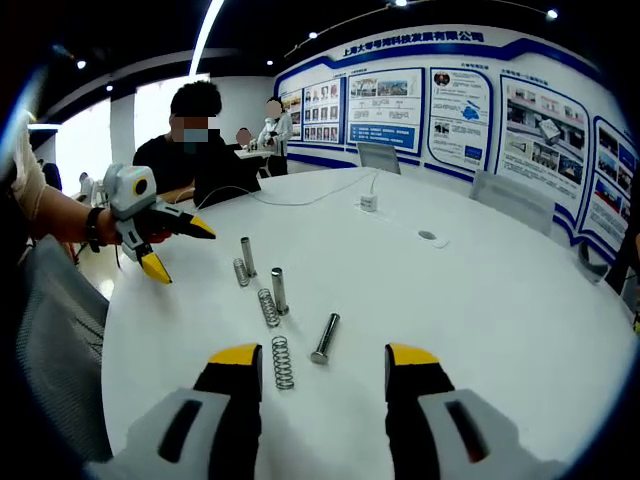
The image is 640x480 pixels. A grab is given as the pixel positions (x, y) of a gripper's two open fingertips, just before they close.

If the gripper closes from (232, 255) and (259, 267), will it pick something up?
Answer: Yes

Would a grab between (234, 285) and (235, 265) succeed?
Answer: No

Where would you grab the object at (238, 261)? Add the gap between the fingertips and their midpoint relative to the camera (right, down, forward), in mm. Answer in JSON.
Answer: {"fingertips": [[228, 263], [258, 249]], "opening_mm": 52, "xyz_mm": [-112, 13, 280]}

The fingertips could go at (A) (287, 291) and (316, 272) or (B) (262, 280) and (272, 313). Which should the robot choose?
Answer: B

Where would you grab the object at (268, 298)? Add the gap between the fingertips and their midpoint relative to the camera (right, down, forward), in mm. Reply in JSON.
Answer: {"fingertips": [[259, 301], [292, 281]], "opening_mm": 47, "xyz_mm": [-52, 49, 222]}

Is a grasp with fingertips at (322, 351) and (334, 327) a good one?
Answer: No

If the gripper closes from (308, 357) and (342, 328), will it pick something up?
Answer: No

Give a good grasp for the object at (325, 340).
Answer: [[313, 367], [341, 314]]

